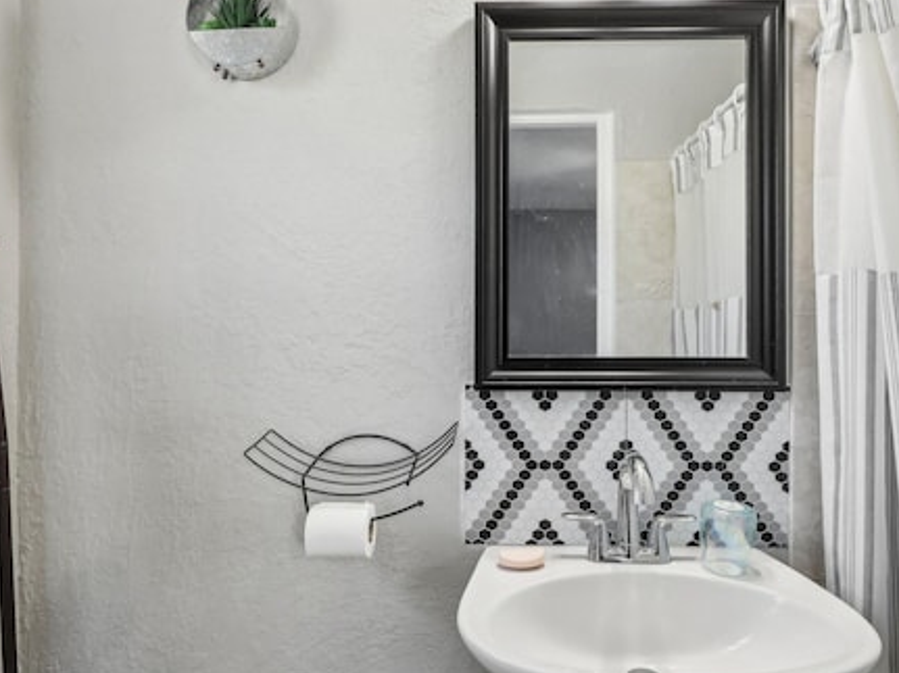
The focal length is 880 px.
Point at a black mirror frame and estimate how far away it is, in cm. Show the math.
Location: (758, 186)
Opposite edges: (628, 3), (645, 386)
Span in pixels = √((645 - 628)² + (386 - 3)²) = 383 px
Real span ≈ 57.7 cm
Depth = focal length × real span / span in pixels = 880 × 57.7 / 383 = 132.6 cm
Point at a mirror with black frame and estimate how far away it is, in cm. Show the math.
Location: (630, 196)
Opposite edges: (630, 5), (630, 384)
Span in pixels = 384 - 5 = 379 px
Real span ≈ 57.2 cm
Depth = focal length × real span / span in pixels = 880 × 57.2 / 379 = 132.8 cm
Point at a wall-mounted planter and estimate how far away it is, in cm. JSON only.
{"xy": [243, 21], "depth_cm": 131.5}
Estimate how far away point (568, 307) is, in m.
1.333
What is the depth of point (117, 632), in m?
1.389
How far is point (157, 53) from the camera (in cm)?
137.8
